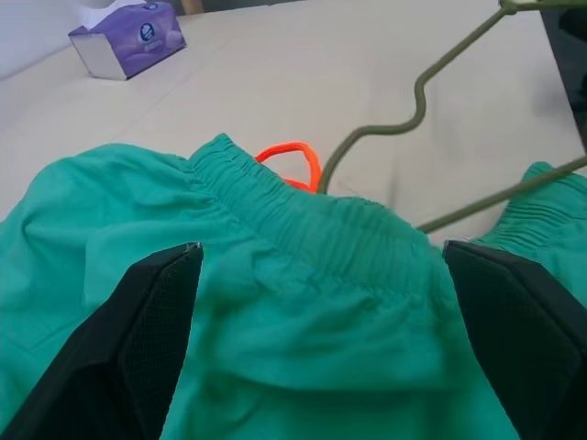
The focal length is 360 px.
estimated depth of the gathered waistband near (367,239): 10.9cm.
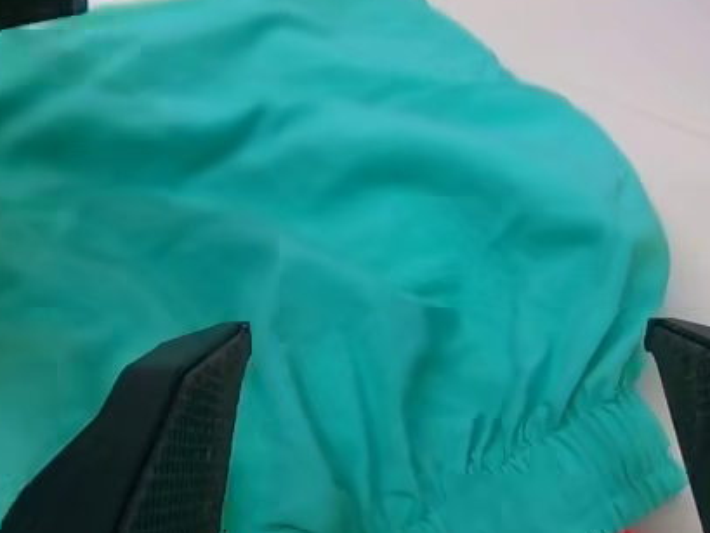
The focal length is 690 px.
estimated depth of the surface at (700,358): 8.5cm.
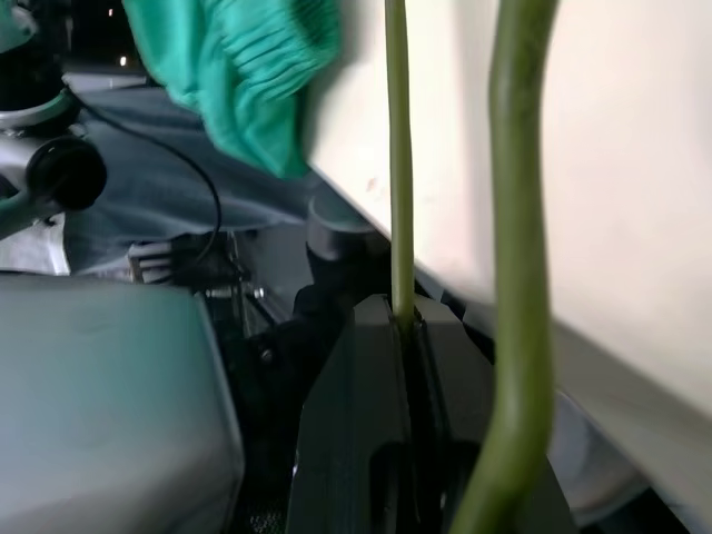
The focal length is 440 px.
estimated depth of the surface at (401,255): 8.5cm.
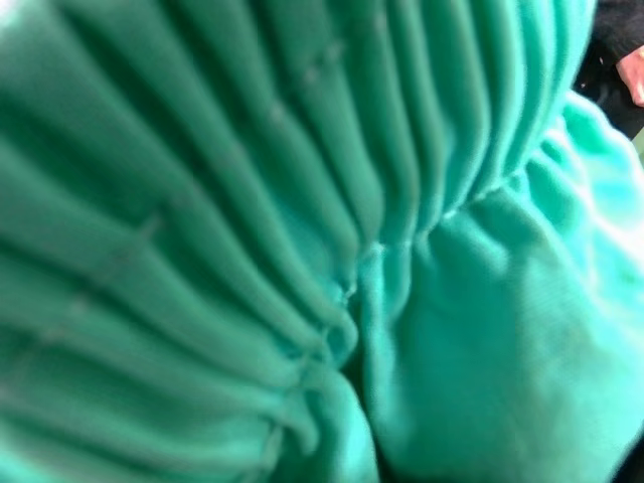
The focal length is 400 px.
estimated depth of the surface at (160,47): 5.3cm.
